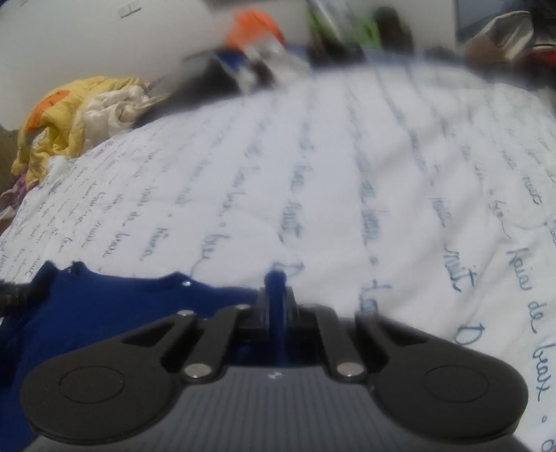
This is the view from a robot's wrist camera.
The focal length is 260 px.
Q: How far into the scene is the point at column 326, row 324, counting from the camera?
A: 3.1 inches
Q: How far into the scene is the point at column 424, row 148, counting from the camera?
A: 9.7 inches
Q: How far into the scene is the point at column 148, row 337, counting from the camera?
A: 2.7 inches
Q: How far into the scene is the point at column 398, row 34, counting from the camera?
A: 64.5 inches
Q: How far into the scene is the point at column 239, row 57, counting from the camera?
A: 35.0 inches
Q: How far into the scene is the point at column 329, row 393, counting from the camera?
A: 1.9 inches
